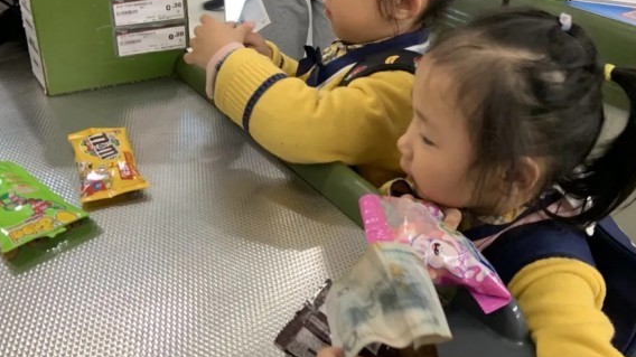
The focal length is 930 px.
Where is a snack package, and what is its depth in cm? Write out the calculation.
Pixel: (435, 246)
Edges: (364, 196), (510, 300)
Span in the image = sqrt((510 - 364)^2 + (300 - 196)^2) = 179 px
Physical span ≈ 16.2 cm
Distance = focal length * physical span / span in the image = 930 * 16.2 / 179 = 84.2 cm
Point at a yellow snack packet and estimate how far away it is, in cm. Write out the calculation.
Pixel: (105, 163)
Edges: (87, 129), (121, 194)
Span in the image = sqrt((121 - 87)^2 + (194 - 129)^2) = 73 px
Physical span ≈ 8.2 cm
Distance = focal length * physical span / span in the image = 930 * 8.2 / 73 = 104.5 cm
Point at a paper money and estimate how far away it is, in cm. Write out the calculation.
Pixel: (385, 303)
Edges: (327, 316), (435, 292)
Span in the image = sqrt((435 - 327)^2 + (316 - 292)^2) = 111 px
Physical span ≈ 8.8 cm
Distance = focal length * physical span / span in the image = 930 * 8.8 / 111 = 73.7 cm
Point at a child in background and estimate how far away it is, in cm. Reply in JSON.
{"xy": [368, 24], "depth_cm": 116.0}
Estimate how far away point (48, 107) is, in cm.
118.0
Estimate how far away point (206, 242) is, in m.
0.957
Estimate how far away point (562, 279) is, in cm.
87.8
